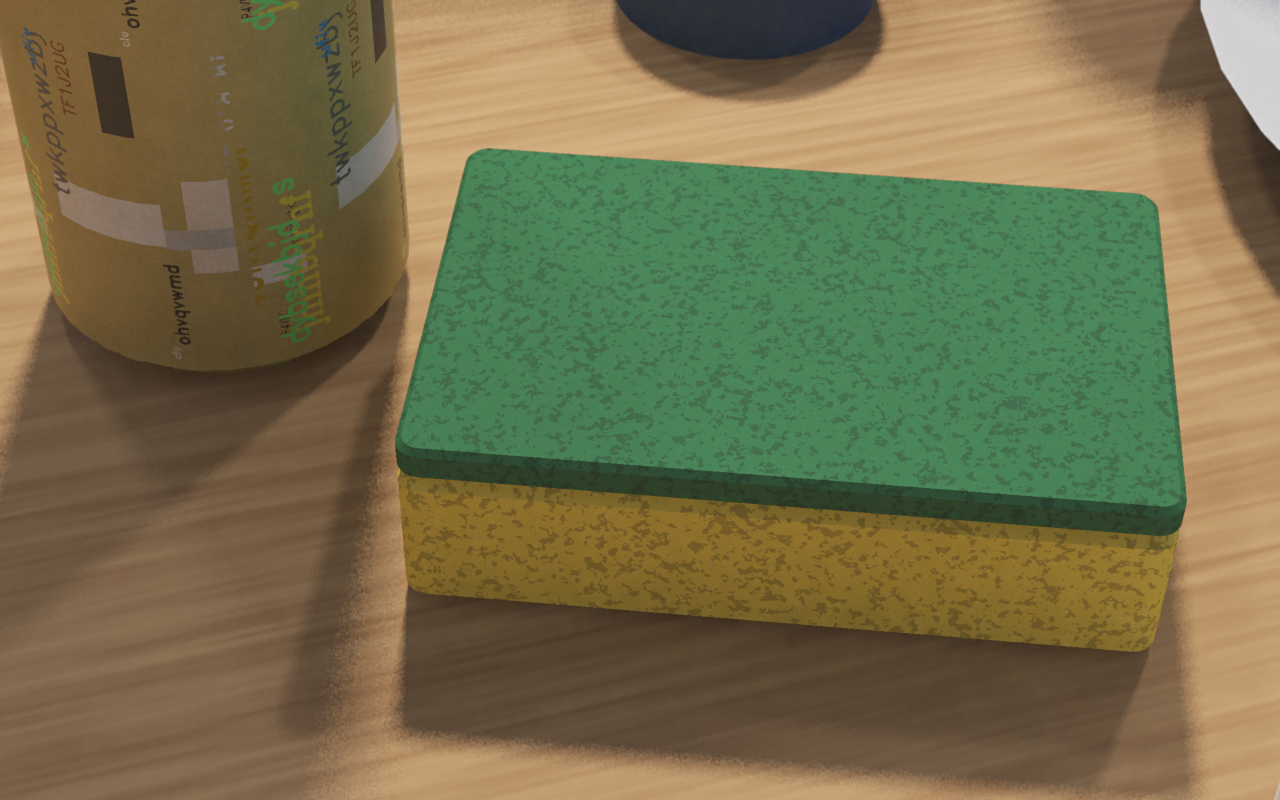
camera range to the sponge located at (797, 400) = 34.7 centimeters.
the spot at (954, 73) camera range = 46.4 centimeters.
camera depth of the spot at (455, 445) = 33.9 centimeters.
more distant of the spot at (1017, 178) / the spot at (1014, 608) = The spot at (1017, 178).
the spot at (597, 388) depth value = 34.9 centimeters.
